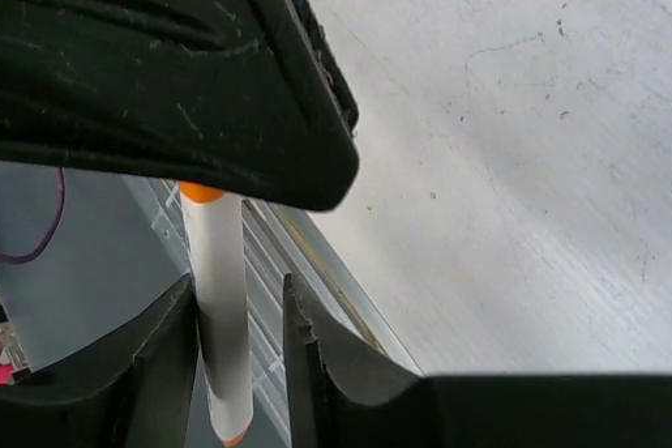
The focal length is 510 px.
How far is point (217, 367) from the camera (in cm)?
13.8
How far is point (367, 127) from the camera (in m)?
0.267
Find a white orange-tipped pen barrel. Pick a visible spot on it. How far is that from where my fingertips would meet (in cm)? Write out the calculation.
Where the fingertips would meet: at (242, 284), depth ≈ 14.9 cm
White orange-tipped pen barrel: at (209, 209), depth ≈ 10.7 cm
Ahead = object depth − fingertip depth = 10.7 − 14.9 = -4.2 cm
Right of the fingertips ≈ -0.5 cm
Down from the fingertips ≈ -2.0 cm
Straight-line distance = √(ahead² + right² + down²) = √((-4.2)² + (-0.5)² + (-2.0)²) = 4.7 cm
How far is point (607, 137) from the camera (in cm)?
19.3
